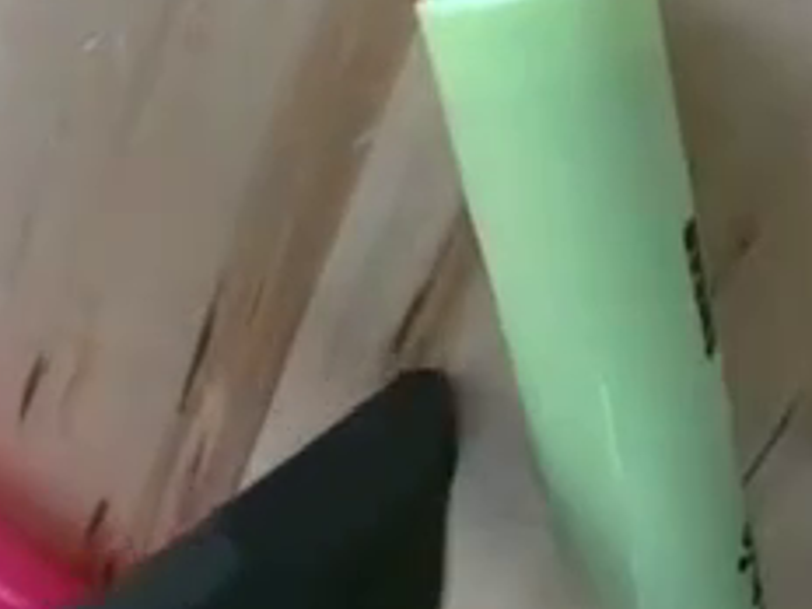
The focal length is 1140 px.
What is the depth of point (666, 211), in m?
0.077
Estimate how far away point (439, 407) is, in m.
0.093
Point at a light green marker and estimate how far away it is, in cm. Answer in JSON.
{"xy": [540, 33], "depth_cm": 7.1}
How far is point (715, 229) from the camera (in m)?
0.089
